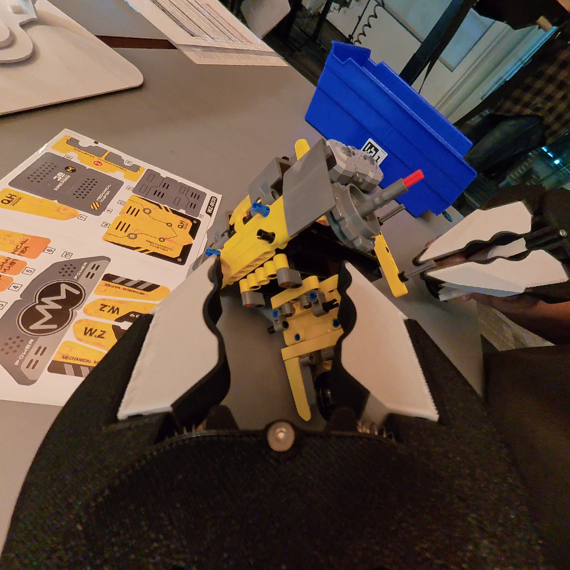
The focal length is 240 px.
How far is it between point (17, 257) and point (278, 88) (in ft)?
1.56

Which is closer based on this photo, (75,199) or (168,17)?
(75,199)

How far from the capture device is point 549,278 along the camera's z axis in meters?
0.16

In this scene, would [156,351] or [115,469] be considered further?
[156,351]

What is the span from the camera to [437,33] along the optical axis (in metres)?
1.14

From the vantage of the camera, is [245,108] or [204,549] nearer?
[204,549]

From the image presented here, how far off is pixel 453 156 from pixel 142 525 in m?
0.46

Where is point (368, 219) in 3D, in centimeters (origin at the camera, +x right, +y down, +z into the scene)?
(4.4, -3.5, 12.6)

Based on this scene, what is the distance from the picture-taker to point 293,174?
10.9 centimetres

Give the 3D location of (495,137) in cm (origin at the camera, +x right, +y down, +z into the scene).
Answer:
(127.9, -89.7, 145.2)

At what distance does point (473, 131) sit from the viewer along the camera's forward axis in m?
1.61

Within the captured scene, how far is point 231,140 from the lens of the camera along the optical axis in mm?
291

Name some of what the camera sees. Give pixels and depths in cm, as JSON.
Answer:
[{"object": "blue bin", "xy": [385, 123], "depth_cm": 36.0}, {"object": "grey table", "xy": [191, 101], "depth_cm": 29.0}, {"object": "red-tipped axle", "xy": [397, 186], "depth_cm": 10.2}, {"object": "sticker sheet", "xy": [92, 246], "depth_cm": 15.9}]

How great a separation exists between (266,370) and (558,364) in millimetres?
296

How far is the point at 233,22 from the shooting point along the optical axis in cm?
49.4

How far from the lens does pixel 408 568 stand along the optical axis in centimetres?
3.7

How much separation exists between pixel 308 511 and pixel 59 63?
36.6 cm

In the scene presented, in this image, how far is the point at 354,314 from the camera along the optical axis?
94 mm
